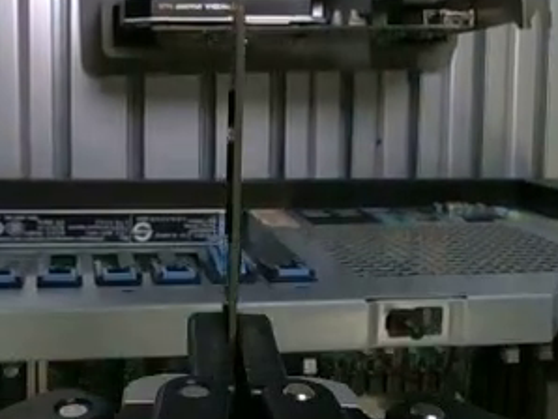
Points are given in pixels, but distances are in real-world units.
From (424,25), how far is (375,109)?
0.281 feet

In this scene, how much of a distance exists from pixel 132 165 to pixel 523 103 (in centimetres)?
23.3

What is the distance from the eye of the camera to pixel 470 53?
43.7cm

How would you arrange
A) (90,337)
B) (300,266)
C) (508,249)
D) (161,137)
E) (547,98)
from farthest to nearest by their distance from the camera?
(547,98), (161,137), (508,249), (300,266), (90,337)

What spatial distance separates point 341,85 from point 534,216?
12.3 centimetres

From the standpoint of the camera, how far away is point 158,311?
0.774 ft

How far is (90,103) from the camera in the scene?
0.378 meters

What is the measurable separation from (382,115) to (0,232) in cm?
22.0

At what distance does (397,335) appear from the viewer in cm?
26.3

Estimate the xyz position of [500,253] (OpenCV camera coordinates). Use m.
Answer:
(0.091, 0.017, 0.330)

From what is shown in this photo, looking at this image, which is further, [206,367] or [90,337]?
[90,337]

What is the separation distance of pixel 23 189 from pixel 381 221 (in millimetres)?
181

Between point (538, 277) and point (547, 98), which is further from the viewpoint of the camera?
point (547, 98)

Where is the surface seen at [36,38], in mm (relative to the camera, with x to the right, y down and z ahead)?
(-126, -89, 364)

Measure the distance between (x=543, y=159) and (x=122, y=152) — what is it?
0.823 ft

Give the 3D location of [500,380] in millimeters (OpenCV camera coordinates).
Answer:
(125, 96, 459)

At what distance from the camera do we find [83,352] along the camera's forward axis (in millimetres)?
231

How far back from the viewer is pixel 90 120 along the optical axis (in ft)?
1.245

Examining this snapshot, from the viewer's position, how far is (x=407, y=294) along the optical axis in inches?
10.40

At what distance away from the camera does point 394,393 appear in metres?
0.442

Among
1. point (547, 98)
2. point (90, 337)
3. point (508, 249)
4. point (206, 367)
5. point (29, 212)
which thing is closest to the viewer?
point (206, 367)

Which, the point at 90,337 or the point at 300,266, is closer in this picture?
the point at 90,337

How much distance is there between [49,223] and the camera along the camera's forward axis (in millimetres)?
368
